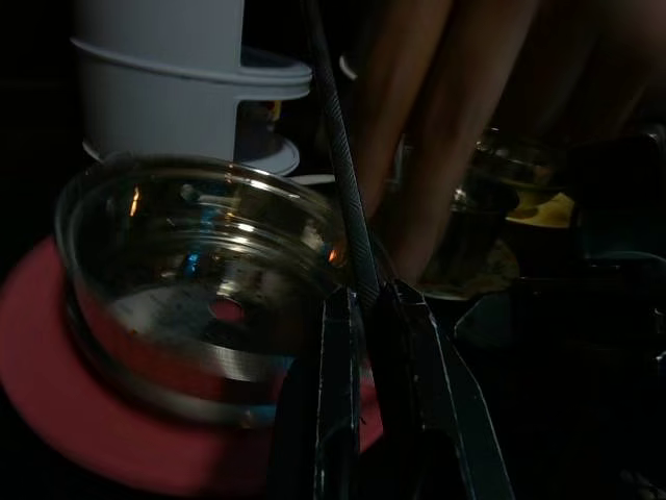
Question: I need to know: is the thin black stick at pixel (x=335, y=157) over 20 centimeters from the camera? True or false?
Answer: false

Question: The spot at pixel (x=587, y=230) and the spot at pixel (x=476, y=395): which of them is farther from the lens?
Answer: the spot at pixel (x=587, y=230)

Question: the depth at the spot at pixel (x=218, y=245)? Round it.
Answer: 22 centimeters

Question: ok so the spot at pixel (x=229, y=267) and the spot at pixel (x=185, y=85), which one is further away from the camera in this shot
Answer: the spot at pixel (x=185, y=85)

Question: is the spot at pixel (x=148, y=411) behind the spot at pixel (x=500, y=455) depth-wise
True or false?
Answer: true

